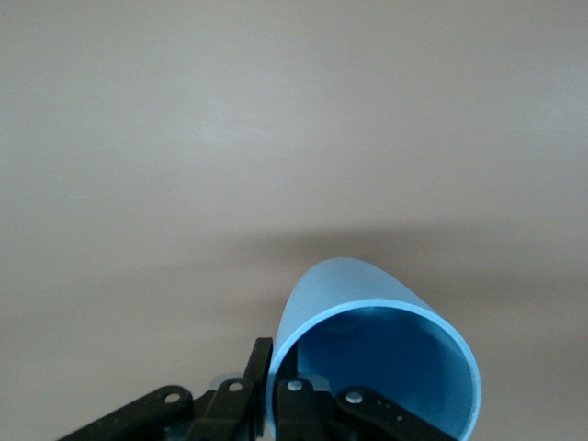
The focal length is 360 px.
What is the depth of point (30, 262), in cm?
33.5
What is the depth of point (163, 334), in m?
0.349
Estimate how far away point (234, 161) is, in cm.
32.2
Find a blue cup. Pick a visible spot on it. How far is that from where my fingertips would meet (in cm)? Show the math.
Where the fingertips would meet: at (274, 359), depth: about 16.4 cm
Blue cup: at (362, 331), depth: about 23.8 cm
Forward = object depth - fingertip depth = 23.8 - 16.4 = 7.4 cm
Right of the fingertips: about 5.4 cm
Down from the fingertips: about 0.9 cm
Distance = sqrt(forward^2 + right^2 + down^2) = sqrt(7.4^2 + 5.4^2 + 0.9^2) = 9.2 cm
